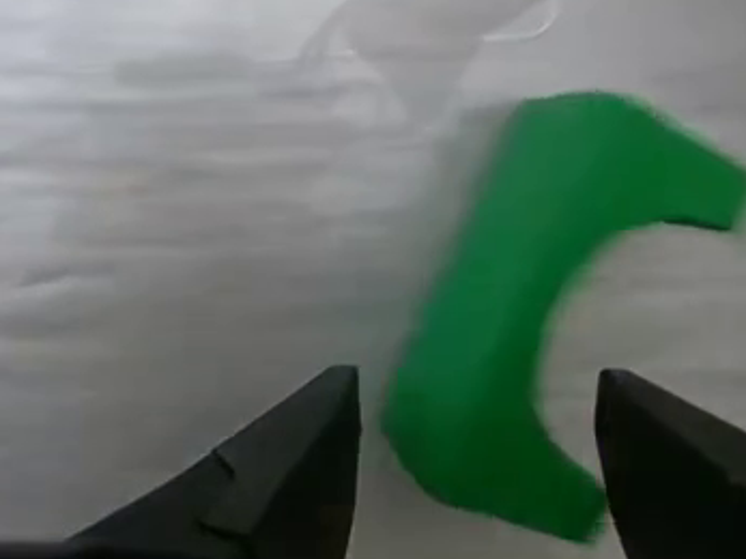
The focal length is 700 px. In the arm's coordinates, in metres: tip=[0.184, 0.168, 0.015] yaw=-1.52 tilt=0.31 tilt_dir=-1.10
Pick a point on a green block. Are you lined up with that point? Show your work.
Green block: at (536, 308)
Spot straight below the gripper: (489, 393)
Error right in the image ≈ 0.006 m
Error up in the image ≈ 0.015 m
Image right, in the arm's axes = (cos(yaw), sin(yaw)) = (cos(-1.52), sin(-1.52)) = (0.051, -0.999)
Image up, in the arm's axes = (-sin(yaw), cos(yaw)) = (0.999, 0.051)
Move = error right * image right + error up * image up = 0.006 * (0.051, -0.999) + 0.015 * (0.999, 0.051) = (0.015, -0.005) m
Target = tip + move = (0.184, 0.168) + (0.015, -0.005) = (0.199, 0.163) m
Distance to move = sqrt(0.015^2 + (-0.005)^2) = 0.016 m
Lined up (within 0.02 m)? 0.016 < 0.02, so yes
